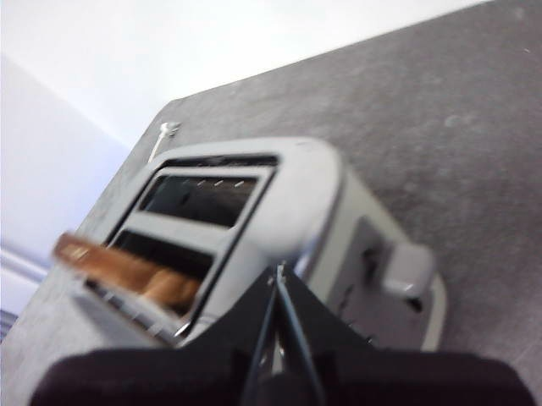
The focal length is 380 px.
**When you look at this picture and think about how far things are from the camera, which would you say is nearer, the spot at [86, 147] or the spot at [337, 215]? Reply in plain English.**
the spot at [337, 215]

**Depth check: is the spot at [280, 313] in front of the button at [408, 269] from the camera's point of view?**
yes

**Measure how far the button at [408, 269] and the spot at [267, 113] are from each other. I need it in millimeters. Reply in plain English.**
Somewhere around 530 millimeters.

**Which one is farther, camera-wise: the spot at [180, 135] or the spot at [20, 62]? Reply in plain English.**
The spot at [20, 62] lies farther out.

